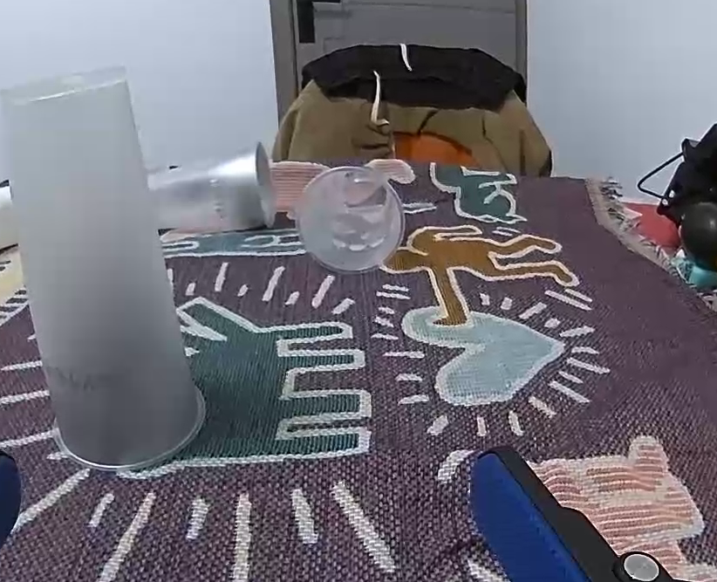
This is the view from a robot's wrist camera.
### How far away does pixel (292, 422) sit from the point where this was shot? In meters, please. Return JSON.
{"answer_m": 0.279}

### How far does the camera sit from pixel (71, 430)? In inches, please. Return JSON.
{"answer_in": 9.2}

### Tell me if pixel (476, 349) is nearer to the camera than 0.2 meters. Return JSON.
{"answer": false}

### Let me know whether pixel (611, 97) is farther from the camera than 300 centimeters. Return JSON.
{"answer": false}

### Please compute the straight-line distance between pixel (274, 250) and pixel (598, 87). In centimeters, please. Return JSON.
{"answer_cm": 119.9}

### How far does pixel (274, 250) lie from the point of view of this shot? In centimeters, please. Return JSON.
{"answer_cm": 48.2}

